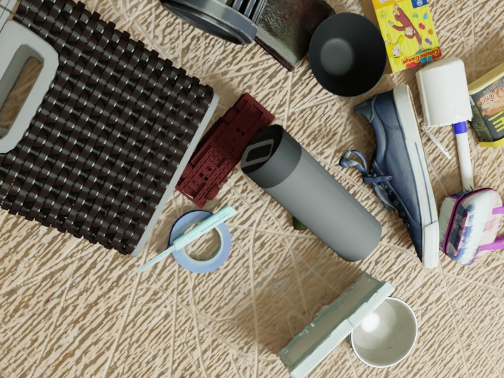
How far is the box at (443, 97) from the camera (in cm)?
104.2
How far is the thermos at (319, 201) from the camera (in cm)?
95.8
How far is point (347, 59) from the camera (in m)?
0.970
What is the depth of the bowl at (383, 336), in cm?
106.1
